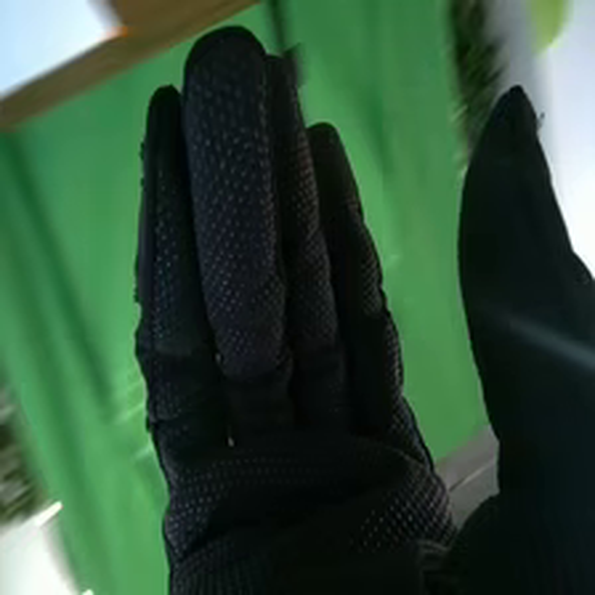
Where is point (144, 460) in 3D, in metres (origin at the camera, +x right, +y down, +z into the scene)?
(-0.651, 0.388, 1.246)

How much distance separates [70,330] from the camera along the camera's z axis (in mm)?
1159

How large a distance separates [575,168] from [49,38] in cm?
326.8

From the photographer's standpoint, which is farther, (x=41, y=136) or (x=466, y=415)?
(x=466, y=415)

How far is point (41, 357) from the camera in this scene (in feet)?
3.745

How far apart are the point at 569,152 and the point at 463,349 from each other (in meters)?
1.932

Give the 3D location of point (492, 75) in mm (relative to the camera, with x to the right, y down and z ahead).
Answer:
(1753, -1130, 2712)

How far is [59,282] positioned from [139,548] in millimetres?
687

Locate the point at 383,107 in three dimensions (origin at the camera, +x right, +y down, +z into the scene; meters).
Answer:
(0.349, -0.444, 1.254)

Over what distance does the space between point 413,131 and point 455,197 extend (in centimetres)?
24.8

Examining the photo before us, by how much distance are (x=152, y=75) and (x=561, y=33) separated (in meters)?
2.910

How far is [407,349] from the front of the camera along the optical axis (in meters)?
1.345

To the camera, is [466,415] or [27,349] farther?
[466,415]

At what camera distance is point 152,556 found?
127.8 cm

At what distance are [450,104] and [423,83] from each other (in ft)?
0.422

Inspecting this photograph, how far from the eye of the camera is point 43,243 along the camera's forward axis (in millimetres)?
1127

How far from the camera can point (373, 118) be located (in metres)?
1.255

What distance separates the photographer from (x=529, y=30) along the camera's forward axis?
2.401 meters

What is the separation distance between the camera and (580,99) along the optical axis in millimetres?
2333

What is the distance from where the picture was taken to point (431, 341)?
1342 mm
